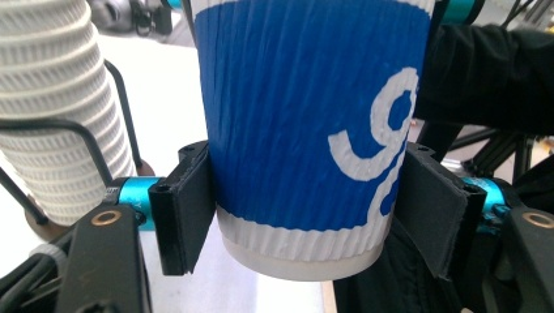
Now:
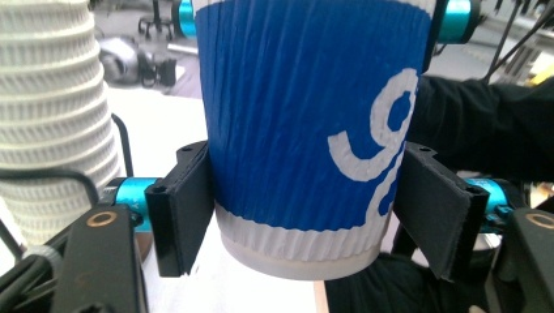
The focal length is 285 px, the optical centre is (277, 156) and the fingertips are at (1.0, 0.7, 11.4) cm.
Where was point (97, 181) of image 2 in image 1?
[96, 133]
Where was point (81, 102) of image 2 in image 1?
[71, 47]
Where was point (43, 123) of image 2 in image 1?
[35, 68]
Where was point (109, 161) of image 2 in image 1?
[106, 111]
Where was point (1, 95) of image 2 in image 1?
out of view
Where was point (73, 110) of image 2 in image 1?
[63, 55]
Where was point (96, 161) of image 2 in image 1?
[92, 111]
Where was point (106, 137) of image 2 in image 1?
[101, 86]
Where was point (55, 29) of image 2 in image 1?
out of view
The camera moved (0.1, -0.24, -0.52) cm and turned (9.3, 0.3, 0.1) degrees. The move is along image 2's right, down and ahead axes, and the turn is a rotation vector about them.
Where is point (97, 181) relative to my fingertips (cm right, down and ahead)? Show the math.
In image 1: (96, 133)
Lens distortion: small
Without the rotation = (96, 133) rotated by (-9.3, -0.3, -0.1) degrees = (94, 180)
Disparity in x = 94 - 97 = -3 px, too small to triangulate
Depth: about 19.7 cm
Right of the camera: about -12.6 cm
Down from the camera: about 1.8 cm
From the fingertips = (right, down, depth) - fingertips = (-12.6, 1.8, 19.7) - (1.0, 0.7, 11.4) = (-13.6, 1.1, 8.3) cm
Between the fingers? no
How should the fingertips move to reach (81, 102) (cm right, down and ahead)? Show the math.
In image 1: (71, 47)
Lens distortion: small
Without the rotation = (71, 47) rotated by (-9.3, -0.3, -0.1) degrees = (78, 97)
Disparity in y = 97 - 102 = -5 px, too small to triangulate
Depth: about 16.8 cm
Right of the camera = (x - centre x) * depth / focal length = (81 - 277) * 16.8 / 285 = -11.6 cm
Down from the camera = (y - centre y) * depth / focal length = (102 - 156) * 16.8 / 285 = -3.2 cm
From the fingertips = (right, down, depth) - fingertips = (-11.6, -3.2, 16.8) - (1.0, 0.7, 11.4) = (-12.6, -3.9, 5.4) cm
Between the fingers? no
